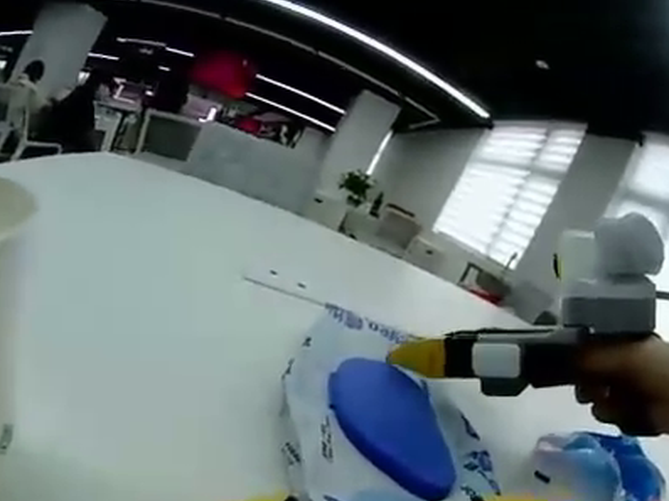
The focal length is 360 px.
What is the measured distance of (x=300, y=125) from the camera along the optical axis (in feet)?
19.141

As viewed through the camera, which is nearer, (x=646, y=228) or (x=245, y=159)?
(x=646, y=228)

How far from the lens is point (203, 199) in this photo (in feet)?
2.042

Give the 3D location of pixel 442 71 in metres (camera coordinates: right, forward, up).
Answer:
(1.227, 4.000, 2.345)

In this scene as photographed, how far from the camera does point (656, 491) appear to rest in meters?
0.145

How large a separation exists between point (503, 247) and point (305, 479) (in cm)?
371.3

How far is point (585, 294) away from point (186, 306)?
0.259 meters

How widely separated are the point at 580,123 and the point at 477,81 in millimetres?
1412

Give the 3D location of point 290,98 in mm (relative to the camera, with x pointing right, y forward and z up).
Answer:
(-808, 5687, 2607)

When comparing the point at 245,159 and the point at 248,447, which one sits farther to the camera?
the point at 245,159

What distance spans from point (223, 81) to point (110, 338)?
10.657 feet

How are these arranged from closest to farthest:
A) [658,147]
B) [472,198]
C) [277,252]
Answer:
[277,252]
[658,147]
[472,198]

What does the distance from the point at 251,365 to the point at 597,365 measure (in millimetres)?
210

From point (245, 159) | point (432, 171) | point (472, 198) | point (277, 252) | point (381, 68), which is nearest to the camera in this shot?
point (277, 252)

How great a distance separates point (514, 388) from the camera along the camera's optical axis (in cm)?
20.7

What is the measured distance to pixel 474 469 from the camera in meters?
0.161

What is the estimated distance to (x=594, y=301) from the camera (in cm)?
16.5

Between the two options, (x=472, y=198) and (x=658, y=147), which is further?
(x=472, y=198)

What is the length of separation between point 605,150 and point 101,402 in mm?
3679

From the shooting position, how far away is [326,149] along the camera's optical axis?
581.2 centimetres

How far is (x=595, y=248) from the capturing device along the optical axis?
0.565 ft

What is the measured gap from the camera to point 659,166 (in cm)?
193.4

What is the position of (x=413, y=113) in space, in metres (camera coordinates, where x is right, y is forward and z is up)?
(1.277, 5.890, 2.462)
